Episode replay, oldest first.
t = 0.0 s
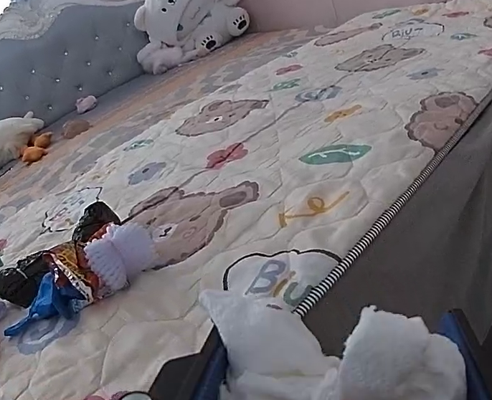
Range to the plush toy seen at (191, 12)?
The plush toy seen at (191, 12) lies at roughly 2.27 meters from the camera.
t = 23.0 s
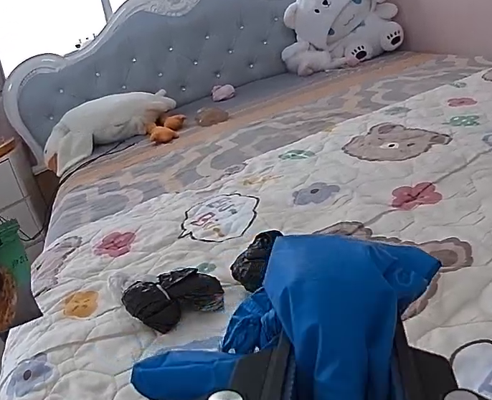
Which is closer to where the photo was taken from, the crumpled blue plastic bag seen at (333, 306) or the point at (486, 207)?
Of the crumpled blue plastic bag seen at (333, 306) and the point at (486, 207), the camera is closer to the crumpled blue plastic bag seen at (333, 306).
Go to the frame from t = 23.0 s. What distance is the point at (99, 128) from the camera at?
The image puts the point at (99, 128) at a depth of 1.90 meters.
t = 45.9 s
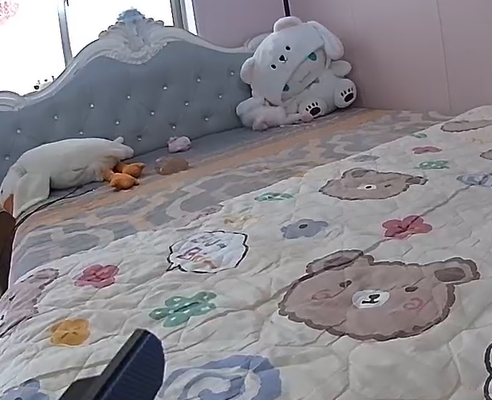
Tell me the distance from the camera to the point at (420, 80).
Looking through the camera, the point at (420, 80) is about 1.96 meters away.
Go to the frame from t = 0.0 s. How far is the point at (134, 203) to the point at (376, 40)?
Going straight from the point at (134, 203) to the point at (376, 40) covers 0.89 meters.
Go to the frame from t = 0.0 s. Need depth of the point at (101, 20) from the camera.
The point at (101, 20) has a depth from the camera of 2.29 meters.
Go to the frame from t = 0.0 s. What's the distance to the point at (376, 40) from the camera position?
Measured from the camera, the point at (376, 40) is 1.22 meters away.
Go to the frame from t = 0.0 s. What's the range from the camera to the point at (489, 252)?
Measured from the camera, the point at (489, 252) is 0.58 meters away.
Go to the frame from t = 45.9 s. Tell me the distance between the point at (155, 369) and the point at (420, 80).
The actual distance between the point at (155, 369) and the point at (420, 80) is close to 2.13 meters.
